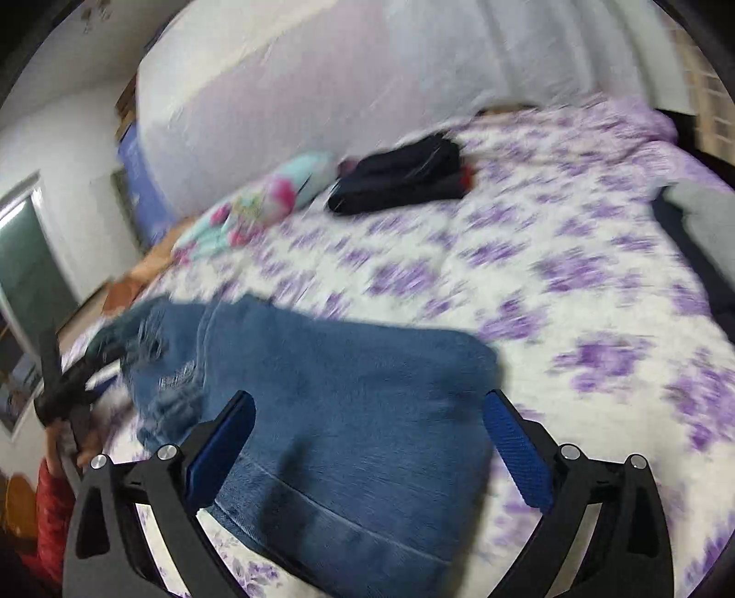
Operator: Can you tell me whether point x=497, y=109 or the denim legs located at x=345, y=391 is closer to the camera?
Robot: The denim legs located at x=345, y=391.
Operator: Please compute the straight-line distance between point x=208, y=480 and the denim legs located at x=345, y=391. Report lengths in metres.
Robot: 0.09 m.
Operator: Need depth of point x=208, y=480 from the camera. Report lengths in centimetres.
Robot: 6 cm.
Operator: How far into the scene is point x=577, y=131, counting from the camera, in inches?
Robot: 16 in.
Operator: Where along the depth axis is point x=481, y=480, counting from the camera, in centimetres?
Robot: 10 cm.
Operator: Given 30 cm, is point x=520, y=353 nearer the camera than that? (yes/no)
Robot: Yes.
